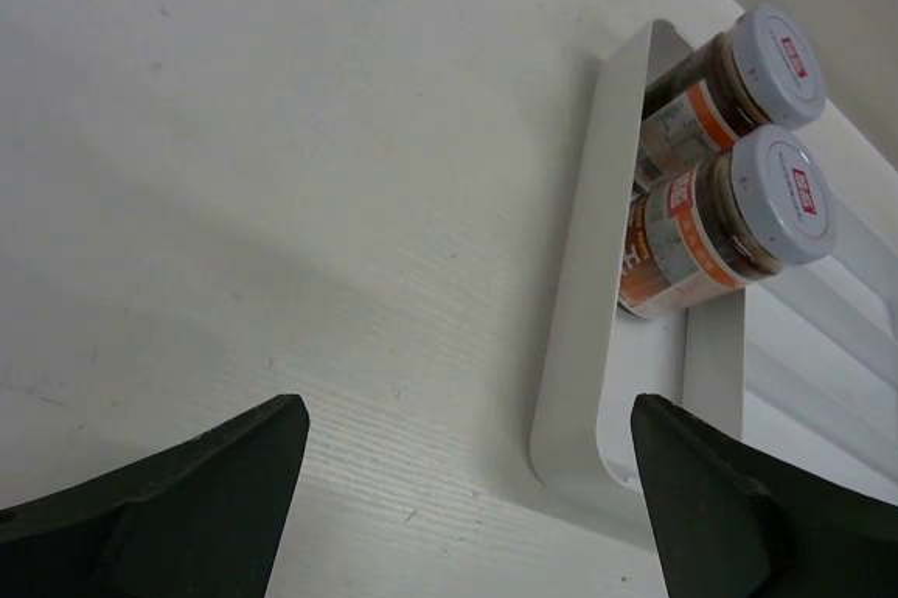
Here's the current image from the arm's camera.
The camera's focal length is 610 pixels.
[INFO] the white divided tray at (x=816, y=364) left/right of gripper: right
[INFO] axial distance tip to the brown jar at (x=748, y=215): 112 millimeters
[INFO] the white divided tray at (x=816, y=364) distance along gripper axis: 170 millimeters
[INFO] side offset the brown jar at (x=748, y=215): right: 111 millimeters
